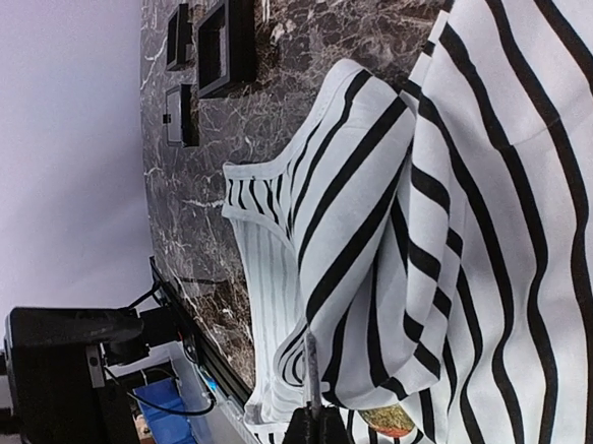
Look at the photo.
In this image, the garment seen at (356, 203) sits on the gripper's right.
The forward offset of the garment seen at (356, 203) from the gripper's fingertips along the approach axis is 5.8 cm.
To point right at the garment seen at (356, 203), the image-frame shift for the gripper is up.
